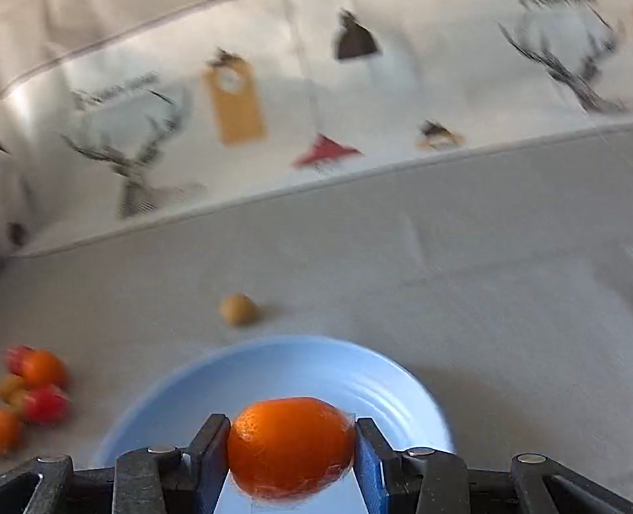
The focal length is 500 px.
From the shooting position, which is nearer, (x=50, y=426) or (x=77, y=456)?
(x=77, y=456)

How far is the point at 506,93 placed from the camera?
0.60m

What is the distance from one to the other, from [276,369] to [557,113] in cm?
48.6

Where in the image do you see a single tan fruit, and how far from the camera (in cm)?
[239,308], 37.8 cm

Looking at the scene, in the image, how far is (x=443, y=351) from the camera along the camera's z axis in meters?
0.31

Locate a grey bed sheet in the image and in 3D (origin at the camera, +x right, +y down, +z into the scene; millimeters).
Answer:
(565, 297), at (176, 25, 324)

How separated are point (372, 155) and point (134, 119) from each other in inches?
12.76

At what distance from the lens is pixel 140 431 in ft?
0.92

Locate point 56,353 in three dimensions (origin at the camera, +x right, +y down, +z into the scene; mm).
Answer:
(-236, 83, 406)

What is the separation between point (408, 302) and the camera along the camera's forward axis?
1.181 feet

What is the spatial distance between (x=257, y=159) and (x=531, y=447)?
1.598ft

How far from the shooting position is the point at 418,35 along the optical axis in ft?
1.93

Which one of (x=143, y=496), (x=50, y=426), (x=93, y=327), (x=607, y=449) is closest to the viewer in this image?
(x=143, y=496)

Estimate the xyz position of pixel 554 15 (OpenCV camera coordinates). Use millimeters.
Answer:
(319, -331, 565)

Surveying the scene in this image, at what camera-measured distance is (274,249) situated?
464 millimetres

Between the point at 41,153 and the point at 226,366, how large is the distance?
52.0cm

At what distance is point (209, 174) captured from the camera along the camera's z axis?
0.63m

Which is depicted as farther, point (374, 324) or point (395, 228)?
point (395, 228)

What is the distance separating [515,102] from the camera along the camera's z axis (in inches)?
23.38
